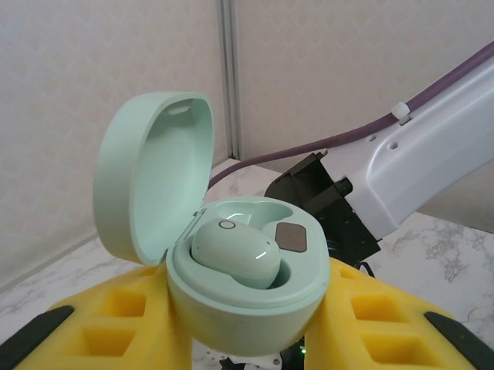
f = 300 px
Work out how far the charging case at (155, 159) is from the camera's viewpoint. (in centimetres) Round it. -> approximately 8 centimetres
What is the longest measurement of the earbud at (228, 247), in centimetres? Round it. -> approximately 2 centimetres
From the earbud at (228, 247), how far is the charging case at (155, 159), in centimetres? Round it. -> approximately 3 centimetres
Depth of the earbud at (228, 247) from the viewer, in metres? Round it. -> approximately 0.07 metres
